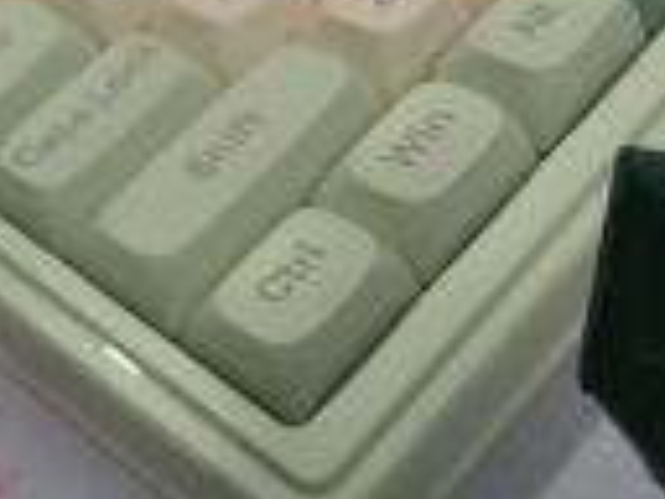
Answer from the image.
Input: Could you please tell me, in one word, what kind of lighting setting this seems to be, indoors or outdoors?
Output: Indoors
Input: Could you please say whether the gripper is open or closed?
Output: I can't tell, because only one dark piece that may be part of the gripper is visible at the right edge.
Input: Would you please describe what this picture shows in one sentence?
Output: The picture shows a close-up of the corner of a light green keyboard with green and cream keys, including Ctrl, Shift, Win and Caps Lock, with part of a dark object at the right edge.
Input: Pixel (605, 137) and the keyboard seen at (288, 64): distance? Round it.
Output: Around 4 cm.
